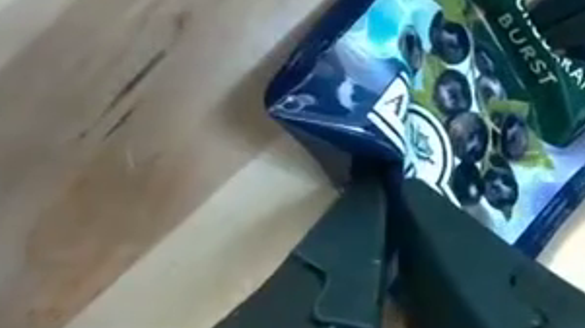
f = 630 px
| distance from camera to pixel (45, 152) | 10.0 cm |
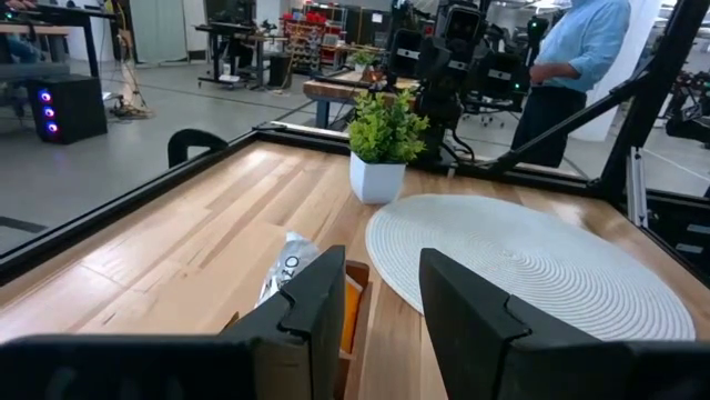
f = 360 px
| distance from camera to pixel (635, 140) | 66.5 cm |
